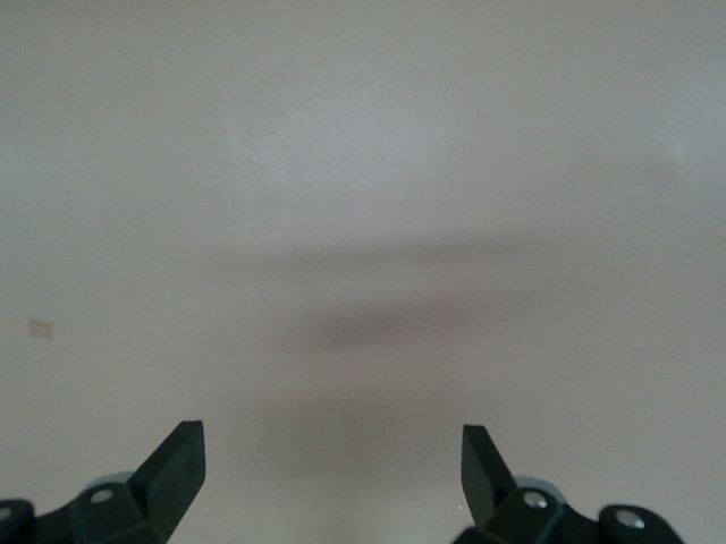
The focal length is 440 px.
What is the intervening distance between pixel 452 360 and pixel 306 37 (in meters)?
0.441

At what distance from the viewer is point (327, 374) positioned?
0.585m

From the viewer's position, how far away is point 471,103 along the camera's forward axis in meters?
0.528

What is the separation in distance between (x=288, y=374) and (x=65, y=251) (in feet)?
1.065

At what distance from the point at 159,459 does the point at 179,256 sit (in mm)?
473

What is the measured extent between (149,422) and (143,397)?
1.45 inches

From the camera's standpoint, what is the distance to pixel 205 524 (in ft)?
2.047

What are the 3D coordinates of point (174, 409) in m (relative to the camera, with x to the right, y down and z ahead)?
(-0.260, 0.184, 0.592)

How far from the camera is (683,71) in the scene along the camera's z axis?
525mm

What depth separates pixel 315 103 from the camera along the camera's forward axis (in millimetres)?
526

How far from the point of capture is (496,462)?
122 millimetres

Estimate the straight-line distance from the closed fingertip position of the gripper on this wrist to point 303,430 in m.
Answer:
0.468

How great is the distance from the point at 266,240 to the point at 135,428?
0.320 m

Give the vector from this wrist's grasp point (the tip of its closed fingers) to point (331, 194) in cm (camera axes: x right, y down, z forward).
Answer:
(-3.1, -15.8, 38.0)

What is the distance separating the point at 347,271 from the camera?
1.841 ft

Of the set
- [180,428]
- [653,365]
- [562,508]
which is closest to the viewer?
[562,508]

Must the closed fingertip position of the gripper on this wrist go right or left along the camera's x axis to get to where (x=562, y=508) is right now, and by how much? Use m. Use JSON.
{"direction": "right", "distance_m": 0.057}

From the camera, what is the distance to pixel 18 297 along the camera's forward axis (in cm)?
56.2

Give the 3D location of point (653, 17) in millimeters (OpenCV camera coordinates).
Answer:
(341, -303, 514)

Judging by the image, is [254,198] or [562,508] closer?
[562,508]

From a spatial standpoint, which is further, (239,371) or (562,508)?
(239,371)

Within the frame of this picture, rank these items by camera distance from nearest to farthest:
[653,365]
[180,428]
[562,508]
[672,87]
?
[562,508] → [180,428] → [672,87] → [653,365]

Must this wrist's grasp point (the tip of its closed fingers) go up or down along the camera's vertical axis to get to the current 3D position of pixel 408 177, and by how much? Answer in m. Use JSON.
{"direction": "up", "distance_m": 0.179}

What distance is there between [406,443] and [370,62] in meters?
0.496

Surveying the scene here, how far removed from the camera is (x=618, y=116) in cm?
53.3

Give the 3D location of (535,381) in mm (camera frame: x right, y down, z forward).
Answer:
(231, 146, 593)

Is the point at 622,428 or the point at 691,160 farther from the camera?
the point at 622,428
